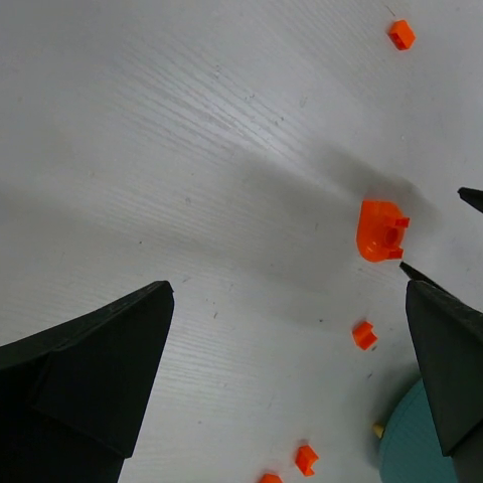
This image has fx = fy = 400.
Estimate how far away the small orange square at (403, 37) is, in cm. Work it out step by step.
Physical span ≈ 1.8 cm
Edge pixels: (394, 23), (410, 47)
Span in pixels = sqrt((410 - 394)^2 + (47 - 23)^2) = 29 px
Distance = focal length * physical span / span in pixels = 400 * 1.8 / 29 = 24.8 cm
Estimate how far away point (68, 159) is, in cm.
18.0
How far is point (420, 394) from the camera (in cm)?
35.3
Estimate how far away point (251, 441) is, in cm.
28.7
